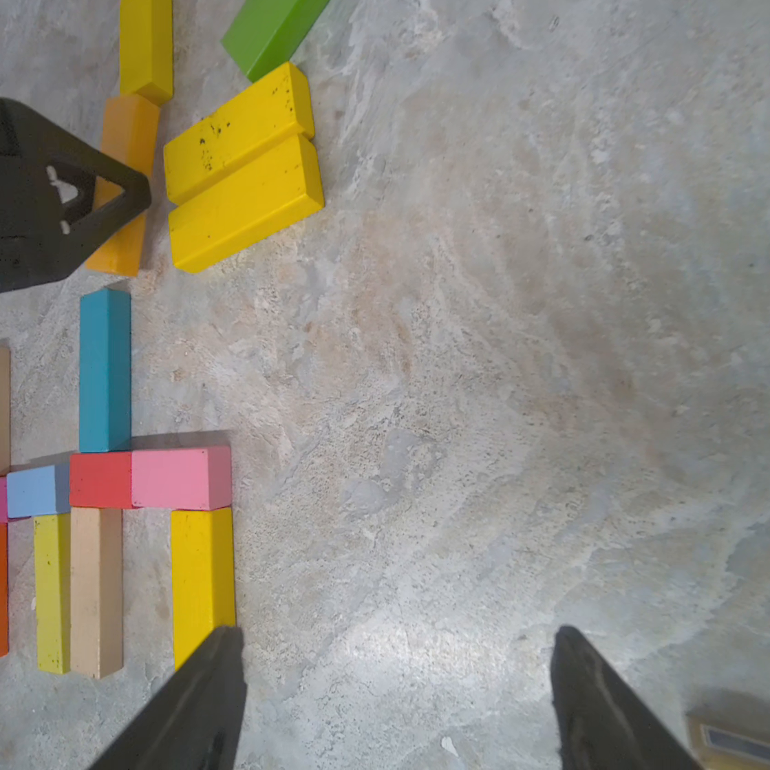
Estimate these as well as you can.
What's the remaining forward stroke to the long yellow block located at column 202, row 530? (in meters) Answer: 0.11 m.
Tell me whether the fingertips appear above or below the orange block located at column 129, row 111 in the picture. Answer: Below.
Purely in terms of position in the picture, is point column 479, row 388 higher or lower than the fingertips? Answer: Higher.
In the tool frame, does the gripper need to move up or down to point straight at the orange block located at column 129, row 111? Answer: Up.
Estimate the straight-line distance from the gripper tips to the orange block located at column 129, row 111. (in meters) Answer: 0.30 m.
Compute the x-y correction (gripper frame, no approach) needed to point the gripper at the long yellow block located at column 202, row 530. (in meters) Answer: Left 0.09 m, down 0.07 m.
